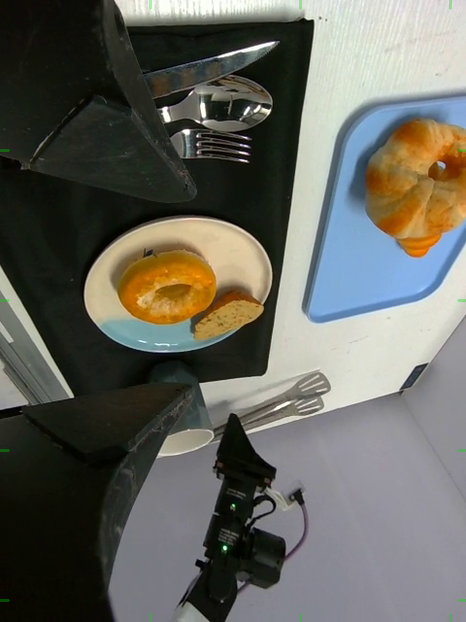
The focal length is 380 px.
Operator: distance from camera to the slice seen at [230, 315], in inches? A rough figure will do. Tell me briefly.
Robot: Estimated at 18 inches.
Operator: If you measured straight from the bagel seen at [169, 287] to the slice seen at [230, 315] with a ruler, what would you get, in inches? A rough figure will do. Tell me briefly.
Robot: About 3 inches, straight-line.
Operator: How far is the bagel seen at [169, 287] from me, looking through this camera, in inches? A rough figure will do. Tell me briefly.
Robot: 16 inches from the camera.
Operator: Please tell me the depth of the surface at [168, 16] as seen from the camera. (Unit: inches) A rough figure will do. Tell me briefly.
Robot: Approximately 10 inches.
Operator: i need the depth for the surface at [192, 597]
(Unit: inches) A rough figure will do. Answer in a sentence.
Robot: It's about 19 inches away.
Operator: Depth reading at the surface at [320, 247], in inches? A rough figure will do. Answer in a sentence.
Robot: The camera is 18 inches from the surface at [320, 247].
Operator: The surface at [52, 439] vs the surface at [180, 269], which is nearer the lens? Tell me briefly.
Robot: The surface at [52, 439].
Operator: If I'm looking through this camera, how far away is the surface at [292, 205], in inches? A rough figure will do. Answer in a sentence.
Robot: It's about 16 inches away.
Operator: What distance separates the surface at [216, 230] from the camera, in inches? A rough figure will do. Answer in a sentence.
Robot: It's about 15 inches away.
